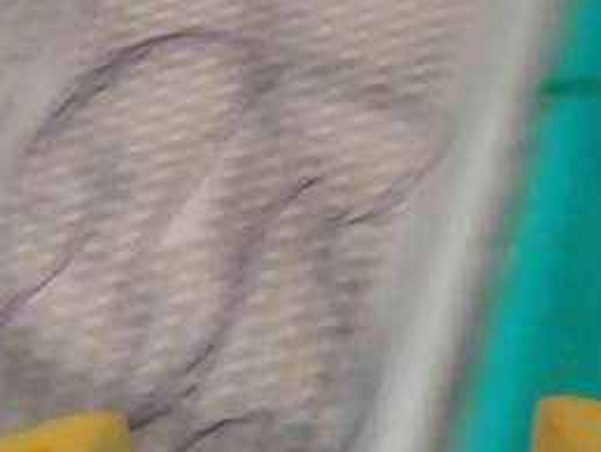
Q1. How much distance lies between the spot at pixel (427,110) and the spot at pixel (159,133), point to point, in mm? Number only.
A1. 120

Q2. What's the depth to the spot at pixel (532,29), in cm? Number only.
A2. 27.6

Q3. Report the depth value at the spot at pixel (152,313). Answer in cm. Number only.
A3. 38.5

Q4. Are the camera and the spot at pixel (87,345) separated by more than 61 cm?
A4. no

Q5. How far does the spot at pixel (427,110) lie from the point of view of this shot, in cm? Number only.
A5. 38.3

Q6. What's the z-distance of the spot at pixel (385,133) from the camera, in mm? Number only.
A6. 384

